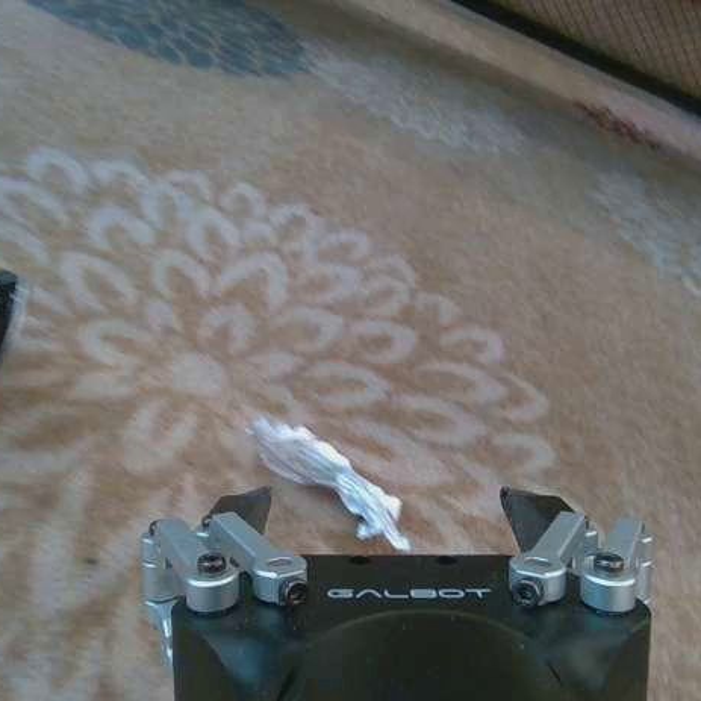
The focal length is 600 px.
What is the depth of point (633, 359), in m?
0.485
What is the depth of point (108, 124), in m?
0.465
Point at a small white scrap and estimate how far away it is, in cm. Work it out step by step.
Location: (300, 457)
Edges: (254, 421), (408, 540)
Apparent span = sqrt((408 - 254)^2 + (540 - 421)^2) = 195 px
Real span ≈ 8.9 cm
Depth = focal length * real span / apparent span = 600 * 8.9 / 195 = 27.4 cm
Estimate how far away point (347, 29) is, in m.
0.965
